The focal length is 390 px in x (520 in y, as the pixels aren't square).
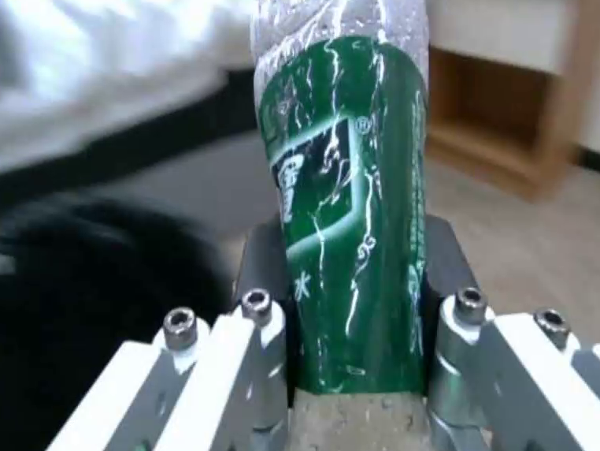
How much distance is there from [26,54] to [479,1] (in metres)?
1.057

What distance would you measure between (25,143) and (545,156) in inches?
46.73

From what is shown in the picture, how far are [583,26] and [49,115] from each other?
117.7cm

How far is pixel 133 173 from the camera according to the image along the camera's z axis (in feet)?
2.659

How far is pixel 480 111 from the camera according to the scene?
4.472ft

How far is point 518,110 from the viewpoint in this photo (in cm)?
125.4

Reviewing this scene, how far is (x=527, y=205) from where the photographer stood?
1.068 m

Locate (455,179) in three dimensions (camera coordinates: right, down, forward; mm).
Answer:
(486, -108, 1186)

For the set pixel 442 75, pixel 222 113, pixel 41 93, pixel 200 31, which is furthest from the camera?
pixel 442 75

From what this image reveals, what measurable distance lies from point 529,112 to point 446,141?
27.2cm

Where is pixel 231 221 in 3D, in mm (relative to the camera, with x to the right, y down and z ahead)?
(-172, -8, 968)

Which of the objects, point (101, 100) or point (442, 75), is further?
point (442, 75)

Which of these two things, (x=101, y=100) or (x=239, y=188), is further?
(x=239, y=188)

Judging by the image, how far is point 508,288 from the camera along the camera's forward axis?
826mm

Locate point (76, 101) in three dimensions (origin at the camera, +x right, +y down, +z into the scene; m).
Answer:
(-0.369, -0.154, 0.635)

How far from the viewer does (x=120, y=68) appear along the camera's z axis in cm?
66.8

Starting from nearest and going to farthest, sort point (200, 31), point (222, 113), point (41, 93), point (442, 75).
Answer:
point (41, 93) → point (200, 31) → point (222, 113) → point (442, 75)

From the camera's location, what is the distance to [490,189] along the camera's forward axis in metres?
1.139

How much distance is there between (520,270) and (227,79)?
28.75 inches

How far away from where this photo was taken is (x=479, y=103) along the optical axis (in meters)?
1.360

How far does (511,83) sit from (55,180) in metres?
1.310

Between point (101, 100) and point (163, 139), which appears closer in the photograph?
point (101, 100)

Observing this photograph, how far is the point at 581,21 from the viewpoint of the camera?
36.24 inches
